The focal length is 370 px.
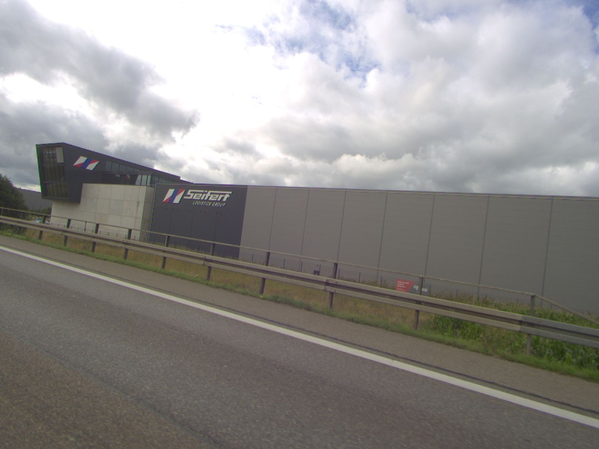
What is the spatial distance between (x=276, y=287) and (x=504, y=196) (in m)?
36.8

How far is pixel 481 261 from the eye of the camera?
53.0 metres

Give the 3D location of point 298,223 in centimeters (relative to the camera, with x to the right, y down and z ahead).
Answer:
(-14, -19, 6912)

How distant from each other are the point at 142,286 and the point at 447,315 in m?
6.45

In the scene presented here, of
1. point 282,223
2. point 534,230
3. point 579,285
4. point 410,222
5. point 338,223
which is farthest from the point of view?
point 282,223

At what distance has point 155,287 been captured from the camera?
8169 millimetres

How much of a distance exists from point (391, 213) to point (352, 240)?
790 centimetres

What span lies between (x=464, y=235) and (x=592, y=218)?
14.5 meters

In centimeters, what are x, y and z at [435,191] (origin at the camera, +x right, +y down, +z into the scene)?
(2073, -485, 5725)

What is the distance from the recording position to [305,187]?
6923cm

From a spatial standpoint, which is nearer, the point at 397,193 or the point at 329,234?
the point at 397,193

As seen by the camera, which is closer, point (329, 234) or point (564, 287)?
point (564, 287)

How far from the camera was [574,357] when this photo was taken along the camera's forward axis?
12009 millimetres

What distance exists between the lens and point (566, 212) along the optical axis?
48.7m

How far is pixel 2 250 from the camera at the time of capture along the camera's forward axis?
10.4 m

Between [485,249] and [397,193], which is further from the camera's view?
[397,193]

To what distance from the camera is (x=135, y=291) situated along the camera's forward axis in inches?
290

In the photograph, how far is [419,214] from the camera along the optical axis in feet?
190

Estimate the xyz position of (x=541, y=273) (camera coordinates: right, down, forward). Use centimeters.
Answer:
(3172, 623, 4919)

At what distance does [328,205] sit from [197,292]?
58.7 metres

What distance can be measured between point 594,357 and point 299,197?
60118mm

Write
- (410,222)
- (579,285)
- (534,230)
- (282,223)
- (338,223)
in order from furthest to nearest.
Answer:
(282,223)
(338,223)
(410,222)
(534,230)
(579,285)

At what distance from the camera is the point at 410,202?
5900 cm
